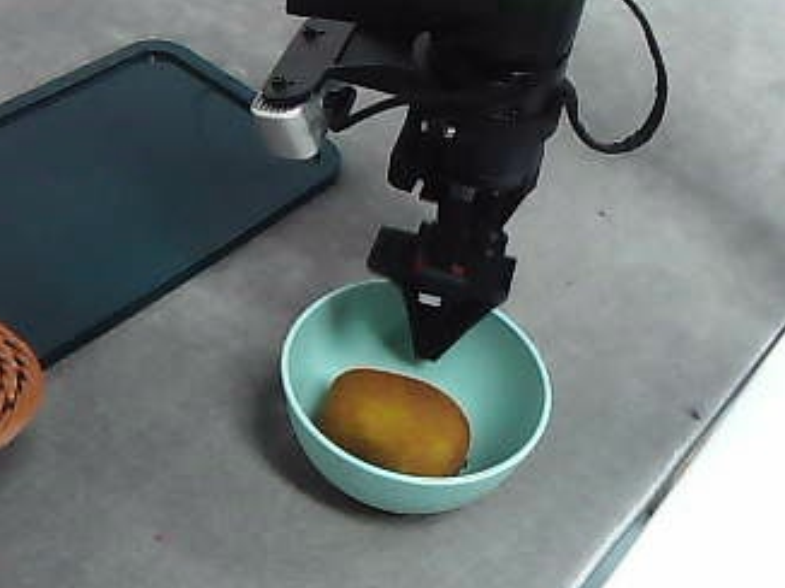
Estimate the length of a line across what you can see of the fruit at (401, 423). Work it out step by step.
True span ≈ 6.9 cm
Edges: (324, 398), (468, 446)
Span in the image = √((468 - 324)² + (446 - 398)²) = 152 px
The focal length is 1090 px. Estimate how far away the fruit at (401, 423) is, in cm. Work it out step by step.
Distance from the camera = focal length × true span / span in the image = 1090 × 6.9 / 152 = 49.5 cm
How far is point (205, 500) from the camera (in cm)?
47.9
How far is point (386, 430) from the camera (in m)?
0.48
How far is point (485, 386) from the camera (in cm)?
51.6
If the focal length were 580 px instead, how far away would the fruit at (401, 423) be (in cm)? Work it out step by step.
Distance from the camera = focal length × true span / span in the image = 580 × 6.9 / 152 = 26.3 cm
